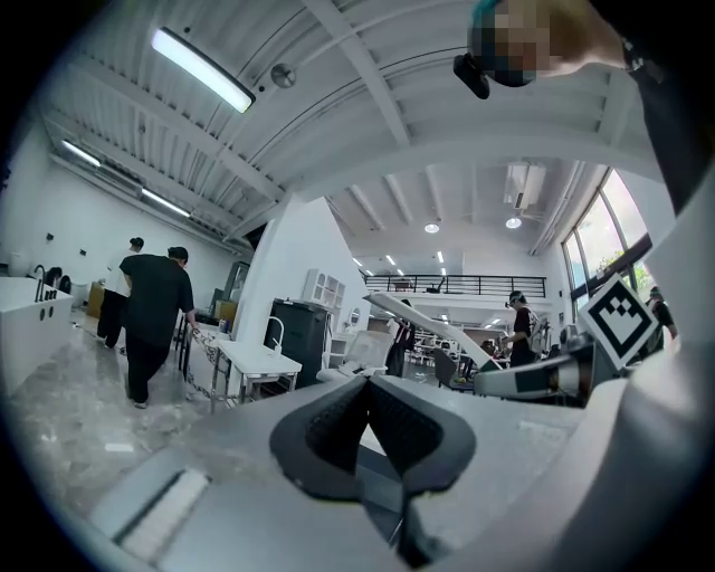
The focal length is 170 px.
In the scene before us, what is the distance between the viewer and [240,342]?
4.721ft

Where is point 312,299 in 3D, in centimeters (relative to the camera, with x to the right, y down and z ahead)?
(-97.1, 15.3, 305.6)

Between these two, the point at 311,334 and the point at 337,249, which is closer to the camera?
the point at 311,334

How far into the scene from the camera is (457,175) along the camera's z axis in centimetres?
446.3

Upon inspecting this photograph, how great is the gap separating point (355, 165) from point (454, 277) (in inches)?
244.17

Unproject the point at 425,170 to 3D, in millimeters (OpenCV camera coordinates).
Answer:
(2025, -4062, 4717)

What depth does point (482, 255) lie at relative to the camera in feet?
19.265

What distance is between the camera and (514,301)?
1.619m

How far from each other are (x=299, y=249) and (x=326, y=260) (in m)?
0.791

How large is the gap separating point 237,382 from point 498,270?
7809mm

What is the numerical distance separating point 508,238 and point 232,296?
8.906m

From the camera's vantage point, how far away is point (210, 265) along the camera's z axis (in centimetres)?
330.7

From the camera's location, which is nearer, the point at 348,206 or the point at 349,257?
the point at 349,257

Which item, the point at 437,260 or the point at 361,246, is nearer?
the point at 437,260

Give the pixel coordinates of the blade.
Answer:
(430, 325)

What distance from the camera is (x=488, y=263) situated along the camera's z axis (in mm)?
5684

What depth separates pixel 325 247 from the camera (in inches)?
143.39

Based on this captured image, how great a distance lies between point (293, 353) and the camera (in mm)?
1542
